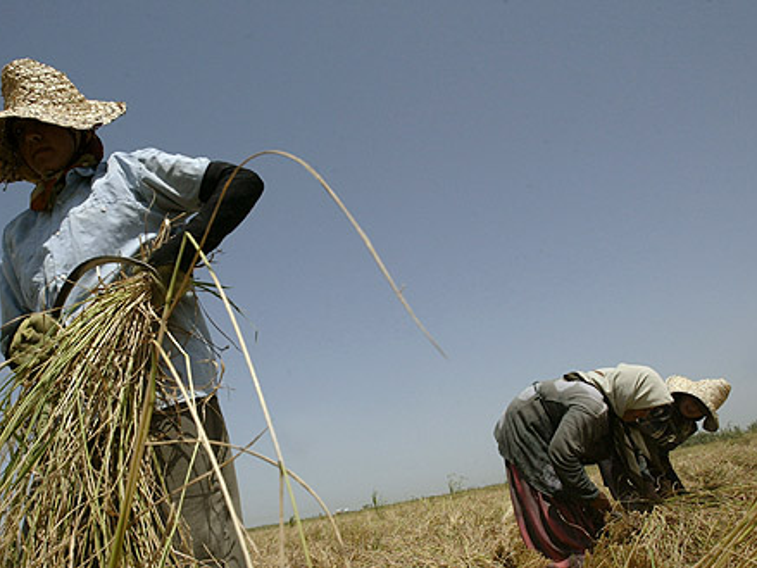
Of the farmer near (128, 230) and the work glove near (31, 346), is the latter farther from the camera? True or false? false
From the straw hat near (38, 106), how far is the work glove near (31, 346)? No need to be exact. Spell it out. seventy-six centimetres
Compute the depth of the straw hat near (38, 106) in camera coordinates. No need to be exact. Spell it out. one hundred eighty-four centimetres
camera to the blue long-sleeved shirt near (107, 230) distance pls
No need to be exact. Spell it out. one hundred seventy-four centimetres
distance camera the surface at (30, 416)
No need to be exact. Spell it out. one hundred thirty-nine centimetres
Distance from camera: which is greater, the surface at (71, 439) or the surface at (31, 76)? the surface at (31, 76)
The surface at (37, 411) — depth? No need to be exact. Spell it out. one hundred thirty-four centimetres
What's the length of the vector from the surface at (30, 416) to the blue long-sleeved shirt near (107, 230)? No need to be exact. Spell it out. fifty-eight centimetres
